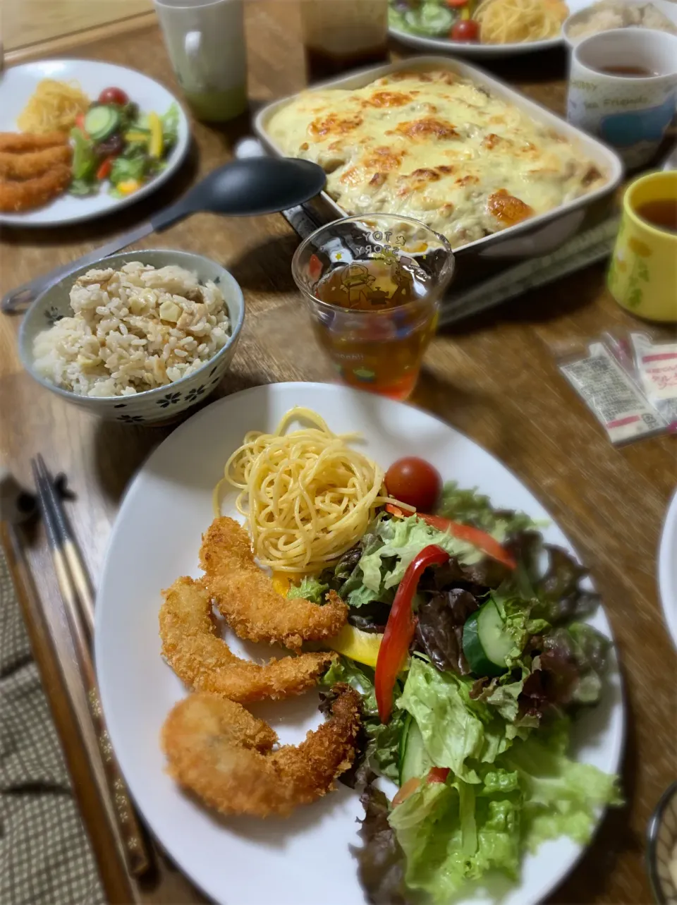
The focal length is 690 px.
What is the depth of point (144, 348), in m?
0.364
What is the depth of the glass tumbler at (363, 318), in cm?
37.9
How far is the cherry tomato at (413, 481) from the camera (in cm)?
33.5
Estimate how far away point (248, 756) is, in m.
0.260
